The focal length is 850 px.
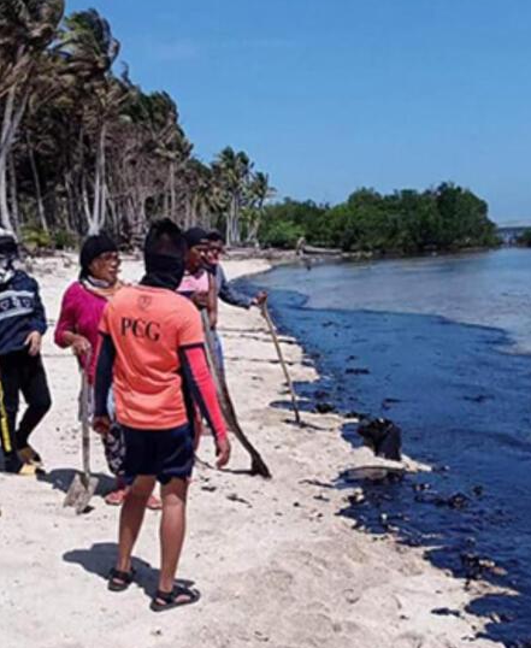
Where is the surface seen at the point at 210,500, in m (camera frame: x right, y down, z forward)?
(-0.42, 1.35, 6.41)

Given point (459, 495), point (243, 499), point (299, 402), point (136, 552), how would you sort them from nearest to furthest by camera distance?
point (136, 552), point (243, 499), point (459, 495), point (299, 402)

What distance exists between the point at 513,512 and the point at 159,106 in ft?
226

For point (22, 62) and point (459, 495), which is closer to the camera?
point (459, 495)

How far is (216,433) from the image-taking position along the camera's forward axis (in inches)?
163

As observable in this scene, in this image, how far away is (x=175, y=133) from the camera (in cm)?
7445

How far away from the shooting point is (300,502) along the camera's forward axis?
274 inches

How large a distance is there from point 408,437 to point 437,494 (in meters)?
2.88

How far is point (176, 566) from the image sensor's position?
438cm

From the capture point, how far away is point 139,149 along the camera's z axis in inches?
2743

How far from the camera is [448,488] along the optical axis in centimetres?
830

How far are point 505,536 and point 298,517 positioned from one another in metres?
1.75

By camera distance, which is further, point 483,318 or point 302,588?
point 483,318

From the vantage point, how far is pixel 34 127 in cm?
4725

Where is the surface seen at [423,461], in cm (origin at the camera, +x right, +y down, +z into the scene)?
(176, 154, 941)

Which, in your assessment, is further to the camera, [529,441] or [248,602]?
[529,441]

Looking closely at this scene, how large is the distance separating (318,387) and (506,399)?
9.98 ft

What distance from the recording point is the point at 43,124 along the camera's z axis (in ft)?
158

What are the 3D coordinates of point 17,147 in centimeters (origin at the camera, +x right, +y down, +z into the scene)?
(-1430, -1012, 4937)

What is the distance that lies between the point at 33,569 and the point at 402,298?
3438 cm

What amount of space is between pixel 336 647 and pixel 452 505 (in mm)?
3664

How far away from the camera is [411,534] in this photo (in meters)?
6.65

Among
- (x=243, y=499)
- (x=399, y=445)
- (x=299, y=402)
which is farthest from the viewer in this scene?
(x=299, y=402)
